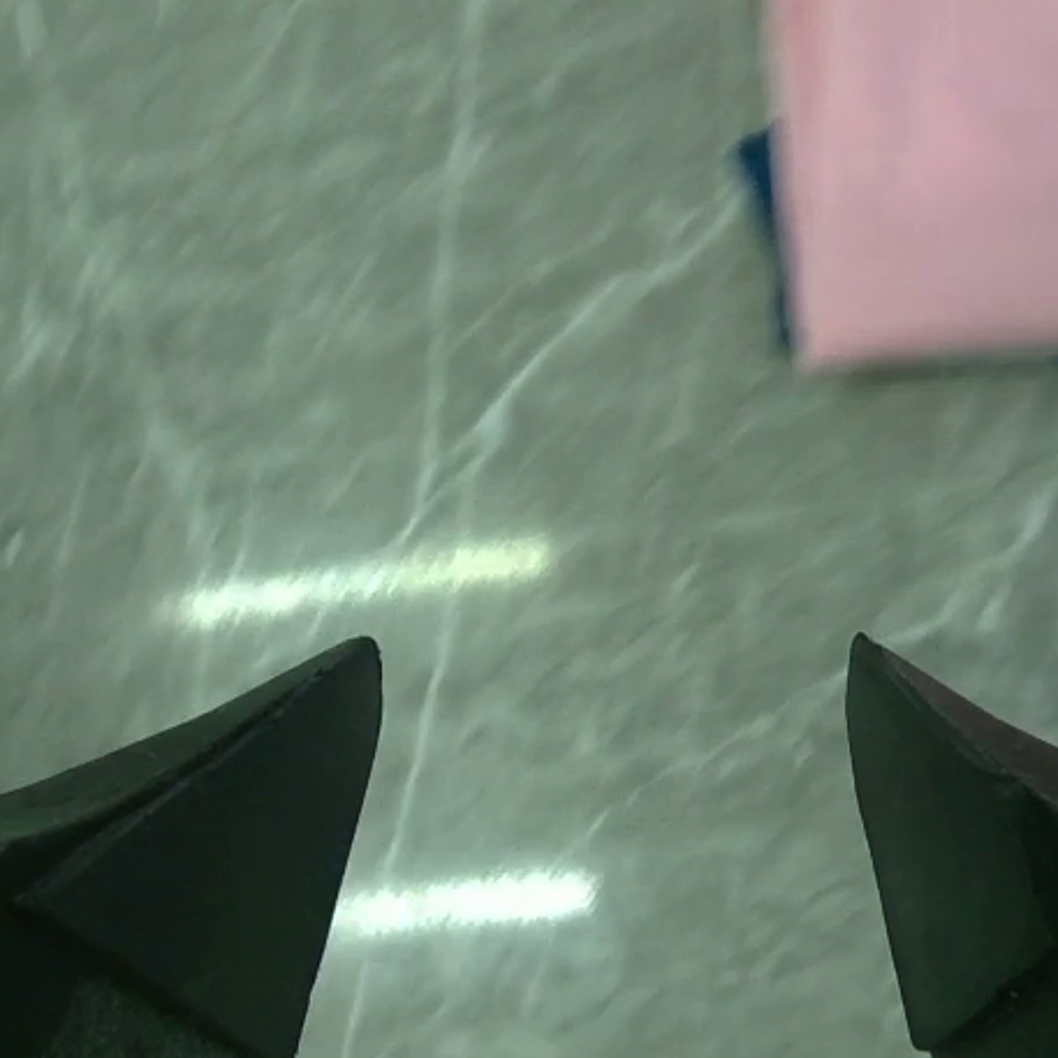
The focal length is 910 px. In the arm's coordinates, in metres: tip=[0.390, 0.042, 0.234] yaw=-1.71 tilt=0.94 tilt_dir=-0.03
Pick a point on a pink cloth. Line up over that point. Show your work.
Pink cloth: at (1010, 172)
Going straight down, the gripper lands at: (716, 627)
Gap right in the picture ≈ 0.101 m
Gap up in the picture ≈ 0.150 m
Picture right, in the arm's axes = (cos(yaw), sin(yaw)) = (cos(-1.71), sin(-1.71)) = (-0.139, -0.990)
Picture up, in the arm's axes = (-sin(yaw), cos(yaw)) = (0.990, -0.139)
Move = gap right × picture right + gap up × picture up = 0.101 × (-0.139, -0.990) + 0.150 × (0.990, -0.139) = (0.134, -0.121) m
Target = tip + move = (0.390, 0.042) + (0.134, -0.121) = (0.524, -0.079) m
Distance to move = √(0.134² + (-0.121)²) = 0.181 m
Lined up before moving (within 0.02 m)? 0.181 ≥ 0.02, so no
